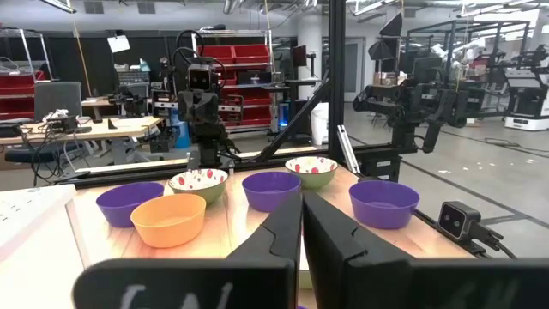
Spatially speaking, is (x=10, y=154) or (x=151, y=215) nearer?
(x=151, y=215)

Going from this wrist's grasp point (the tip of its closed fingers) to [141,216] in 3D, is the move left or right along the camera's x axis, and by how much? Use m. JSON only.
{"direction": "left", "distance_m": 0.241}

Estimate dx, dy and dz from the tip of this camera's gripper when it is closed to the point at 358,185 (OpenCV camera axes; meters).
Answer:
(0.151, 0.037, 0.439)

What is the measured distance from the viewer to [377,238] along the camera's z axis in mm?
67

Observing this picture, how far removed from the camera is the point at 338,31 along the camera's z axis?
29.81 inches

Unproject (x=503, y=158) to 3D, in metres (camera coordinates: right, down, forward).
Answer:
(2.828, 0.013, 3.430)

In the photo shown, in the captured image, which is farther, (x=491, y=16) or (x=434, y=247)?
(x=491, y=16)

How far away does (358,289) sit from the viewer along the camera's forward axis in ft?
0.171

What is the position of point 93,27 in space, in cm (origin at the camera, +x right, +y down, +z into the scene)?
(-271.8, -192.4, 408.4)

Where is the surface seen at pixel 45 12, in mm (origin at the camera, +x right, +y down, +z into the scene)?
(-3318, -2074, 3940)

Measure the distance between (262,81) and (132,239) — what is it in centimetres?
439.3

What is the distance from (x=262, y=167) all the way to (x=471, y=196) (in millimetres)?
2478

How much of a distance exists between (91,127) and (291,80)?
10.795 feet

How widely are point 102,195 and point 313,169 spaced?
0.462 m

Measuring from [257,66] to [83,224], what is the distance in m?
4.308

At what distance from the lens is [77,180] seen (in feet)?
2.345

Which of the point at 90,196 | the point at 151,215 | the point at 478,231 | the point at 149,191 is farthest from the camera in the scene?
the point at 90,196

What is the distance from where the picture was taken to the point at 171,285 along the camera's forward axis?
0.114ft

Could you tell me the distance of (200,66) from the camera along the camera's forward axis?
0.606 metres

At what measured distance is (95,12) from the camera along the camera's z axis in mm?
4050

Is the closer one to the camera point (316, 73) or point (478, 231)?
point (478, 231)

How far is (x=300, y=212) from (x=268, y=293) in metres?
0.051

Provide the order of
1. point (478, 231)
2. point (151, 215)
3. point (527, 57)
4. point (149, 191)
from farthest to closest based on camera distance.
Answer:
point (527, 57), point (149, 191), point (151, 215), point (478, 231)

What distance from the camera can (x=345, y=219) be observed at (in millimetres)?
78

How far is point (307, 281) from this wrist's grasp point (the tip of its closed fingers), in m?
0.282

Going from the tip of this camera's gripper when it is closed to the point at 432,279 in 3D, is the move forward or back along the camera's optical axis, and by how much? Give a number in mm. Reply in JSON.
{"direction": "back", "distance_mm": 75}

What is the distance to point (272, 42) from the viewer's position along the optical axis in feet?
15.165
